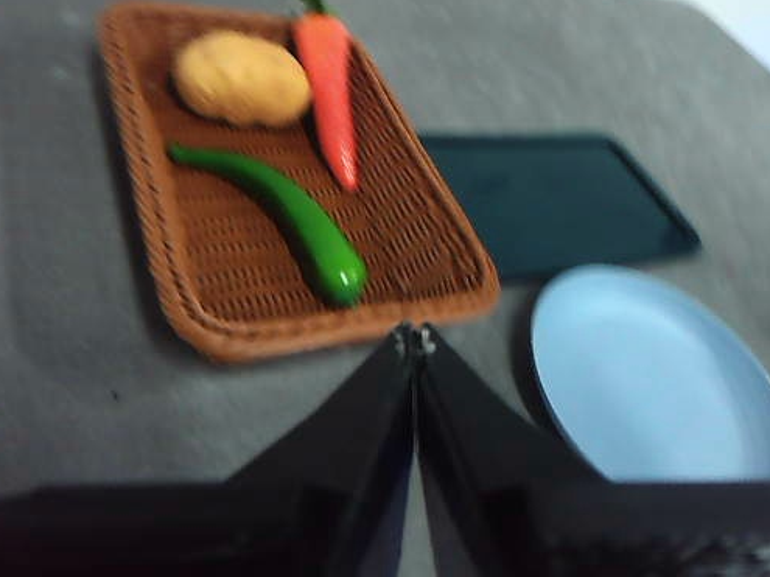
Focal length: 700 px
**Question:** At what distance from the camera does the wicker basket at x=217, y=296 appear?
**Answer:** The z-distance from the camera to the wicker basket at x=217, y=296 is 15.7 inches.

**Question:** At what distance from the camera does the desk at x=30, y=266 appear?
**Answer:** The z-distance from the camera to the desk at x=30, y=266 is 15.1 inches.

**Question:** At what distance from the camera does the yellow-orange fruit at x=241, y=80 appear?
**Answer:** The z-distance from the camera to the yellow-orange fruit at x=241, y=80 is 18.6 inches.

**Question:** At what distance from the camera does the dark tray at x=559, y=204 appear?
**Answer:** The z-distance from the camera to the dark tray at x=559, y=204 is 24.1 inches.

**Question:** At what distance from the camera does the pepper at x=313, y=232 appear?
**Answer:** The z-distance from the camera to the pepper at x=313, y=232 is 16.7 inches.

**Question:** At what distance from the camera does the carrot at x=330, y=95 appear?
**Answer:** The z-distance from the camera to the carrot at x=330, y=95 is 20.2 inches.

